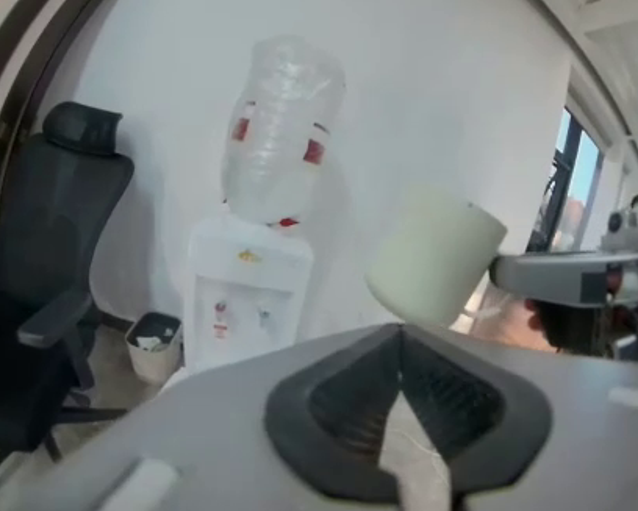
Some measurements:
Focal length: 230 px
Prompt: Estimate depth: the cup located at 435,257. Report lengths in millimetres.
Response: 138 millimetres

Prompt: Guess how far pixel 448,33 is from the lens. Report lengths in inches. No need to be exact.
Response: 27 inches

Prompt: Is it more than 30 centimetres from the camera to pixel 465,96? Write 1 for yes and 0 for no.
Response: 1

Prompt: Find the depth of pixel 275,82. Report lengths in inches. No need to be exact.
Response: 18 inches

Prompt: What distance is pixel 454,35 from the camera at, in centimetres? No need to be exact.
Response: 70 centimetres

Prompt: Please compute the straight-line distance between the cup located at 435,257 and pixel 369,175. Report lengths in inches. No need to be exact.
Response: 33 inches

